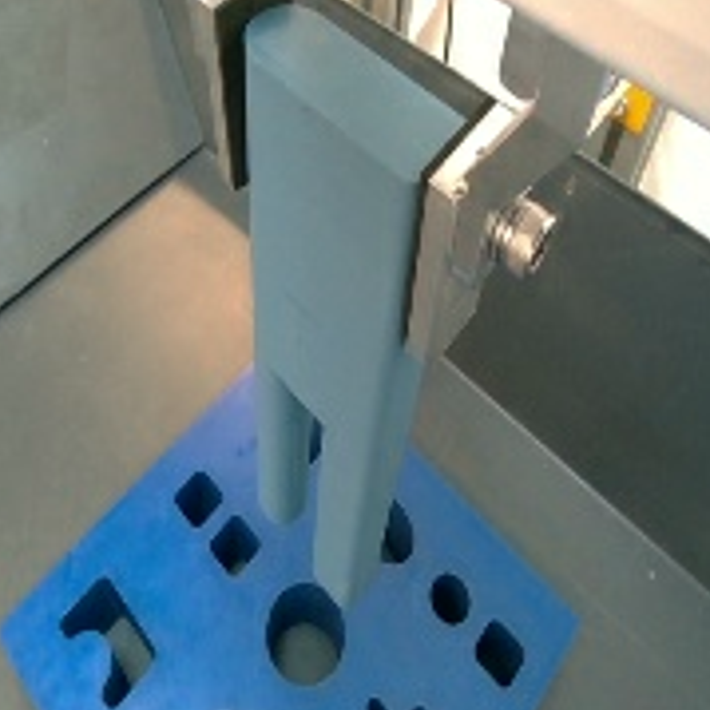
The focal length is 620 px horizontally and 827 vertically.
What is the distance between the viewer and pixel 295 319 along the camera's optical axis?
6.13 inches

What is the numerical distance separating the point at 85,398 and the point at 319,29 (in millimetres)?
381

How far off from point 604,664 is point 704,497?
0.101 metres

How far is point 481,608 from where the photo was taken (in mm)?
352

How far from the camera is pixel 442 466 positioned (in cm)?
44.9

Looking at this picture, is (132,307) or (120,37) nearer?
(132,307)

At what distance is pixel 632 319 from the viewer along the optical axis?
392 mm

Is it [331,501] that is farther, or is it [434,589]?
[434,589]

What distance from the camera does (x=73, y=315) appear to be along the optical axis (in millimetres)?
484

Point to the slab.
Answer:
(335,331)

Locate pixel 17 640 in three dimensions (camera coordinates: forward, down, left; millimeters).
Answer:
(319, 116, 183)

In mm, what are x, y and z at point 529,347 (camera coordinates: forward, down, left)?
(443, -4, -121)

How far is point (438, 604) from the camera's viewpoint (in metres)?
0.379

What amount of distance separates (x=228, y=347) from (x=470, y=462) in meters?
0.195

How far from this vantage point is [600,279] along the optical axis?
395 millimetres

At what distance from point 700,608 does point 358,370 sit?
371 mm

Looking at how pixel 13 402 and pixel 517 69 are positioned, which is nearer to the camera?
pixel 517 69

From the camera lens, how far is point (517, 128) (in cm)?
10.5
